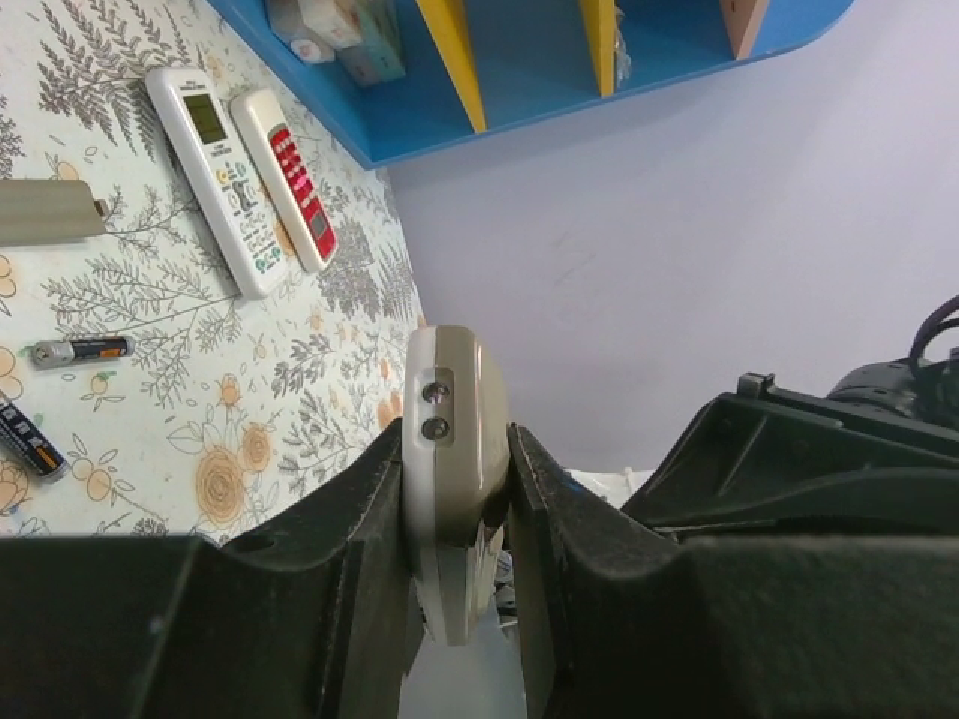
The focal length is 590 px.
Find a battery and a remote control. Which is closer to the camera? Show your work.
Battery: pixel (65, 352), depth ≈ 22.2 cm
Remote control: pixel (185, 98), depth ≈ 31.1 cm
Comparison: 22.2 < 31.1
Closer: battery
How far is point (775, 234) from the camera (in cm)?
73.1
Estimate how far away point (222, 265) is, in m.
0.352
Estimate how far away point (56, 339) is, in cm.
23.1
